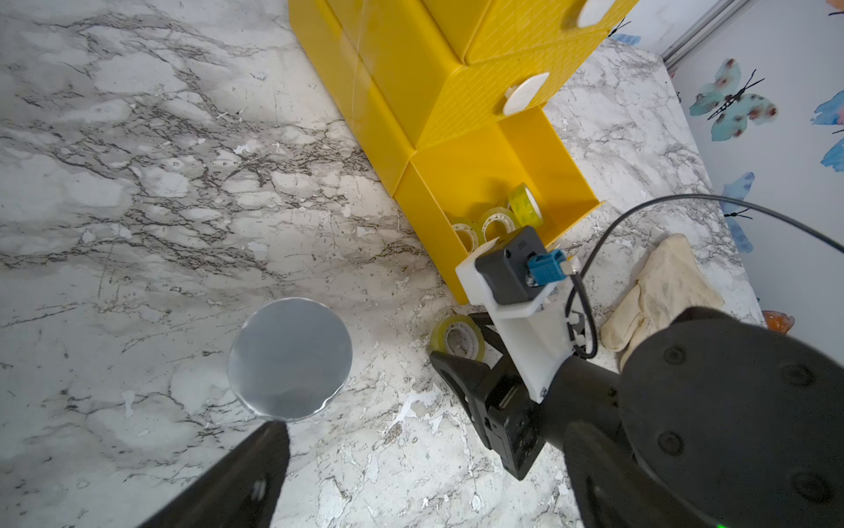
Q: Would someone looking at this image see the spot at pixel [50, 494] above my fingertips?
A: no
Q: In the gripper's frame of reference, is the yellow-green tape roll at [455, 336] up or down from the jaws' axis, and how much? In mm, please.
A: down 88 mm
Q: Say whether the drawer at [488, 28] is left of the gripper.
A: no
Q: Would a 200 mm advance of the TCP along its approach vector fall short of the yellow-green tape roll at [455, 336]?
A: no
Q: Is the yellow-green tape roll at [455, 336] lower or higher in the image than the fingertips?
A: higher
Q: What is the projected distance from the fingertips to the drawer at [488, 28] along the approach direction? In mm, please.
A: 119 mm
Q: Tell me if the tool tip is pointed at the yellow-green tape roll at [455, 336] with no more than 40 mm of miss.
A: no
